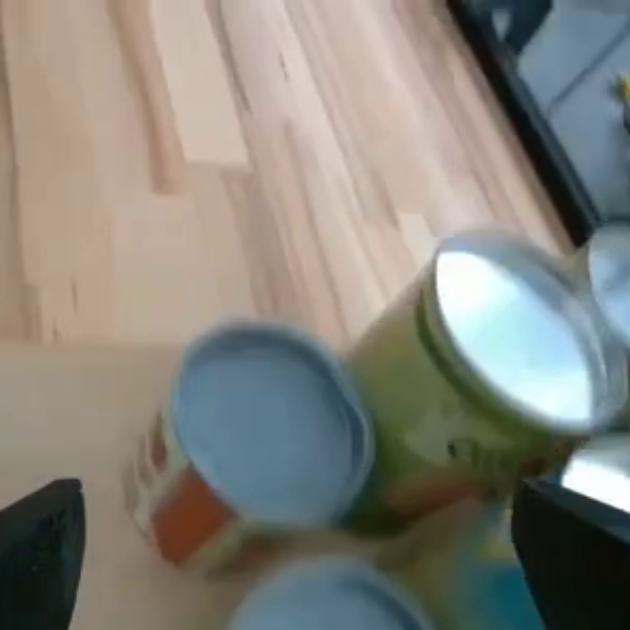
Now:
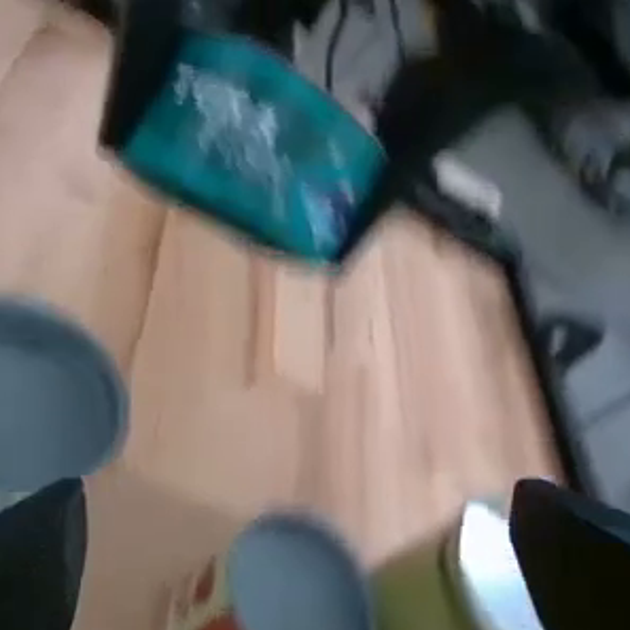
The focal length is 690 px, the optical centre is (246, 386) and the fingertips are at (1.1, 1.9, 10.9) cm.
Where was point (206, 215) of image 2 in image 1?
out of view
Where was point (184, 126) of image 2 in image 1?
out of view
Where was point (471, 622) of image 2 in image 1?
[474, 390]
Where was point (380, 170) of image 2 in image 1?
out of view
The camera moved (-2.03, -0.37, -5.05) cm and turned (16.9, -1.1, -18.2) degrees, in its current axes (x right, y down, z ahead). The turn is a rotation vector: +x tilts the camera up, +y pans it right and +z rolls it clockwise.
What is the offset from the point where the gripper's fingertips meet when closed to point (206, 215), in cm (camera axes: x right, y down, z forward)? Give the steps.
Match in image 1: out of view, so can't triangulate
Depth ≈ 15.7 cm
Right of the camera = (x - centre x) × depth / focal length = (206 - 246) × 15.7 / 690 = -0.9 cm
Down from the camera = (y - centre y) × depth / focal length = (215 - 386) × 15.7 / 690 = -3.9 cm
Offset = (right, down, depth) - fingertips = (-0.9, -3.9, 15.7) - (1.1, 1.9, 10.9) = (-2.0, -5.8, 4.8) cm
Between the fingers? no
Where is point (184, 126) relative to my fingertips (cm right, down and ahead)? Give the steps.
Match in image 1: out of view, so can't triangulate
Depth ≈ 15.2 cm
Right of the camera = (x - centre x) × depth / focal length = (184 - 246) × 15.2 / 690 = -1.4 cm
Down from the camera = (y - centre y) × depth / focal length = (126 - 386) × 15.2 / 690 = -5.7 cm
Offset = (right, down, depth) - fingertips = (-1.4, -5.7, 15.2) - (1.1, 1.9, 10.9) = (-2.5, -7.6, 4.3) cm
Between the fingers? no
